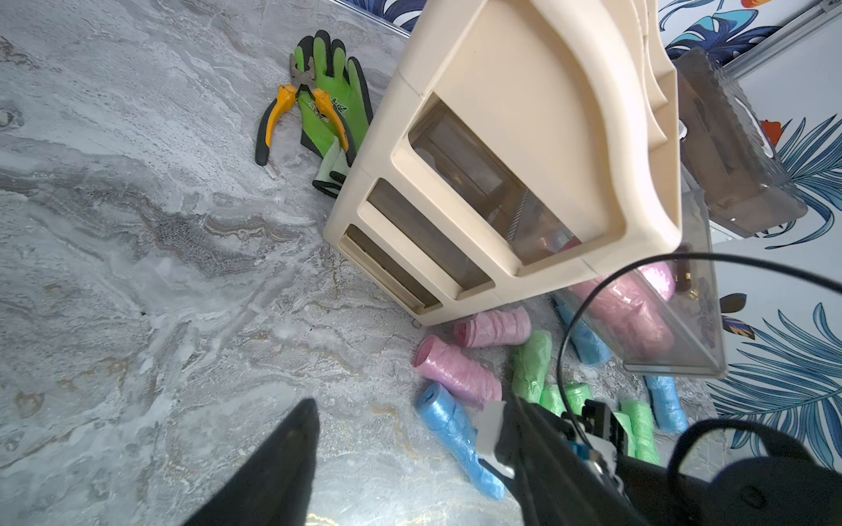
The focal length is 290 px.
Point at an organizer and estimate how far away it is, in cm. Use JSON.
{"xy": [522, 143], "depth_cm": 14.6}
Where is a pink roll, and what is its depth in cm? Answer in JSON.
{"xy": [440, 362], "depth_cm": 30.9}
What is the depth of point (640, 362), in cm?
22.7
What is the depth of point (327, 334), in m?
0.294
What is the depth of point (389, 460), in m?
0.283
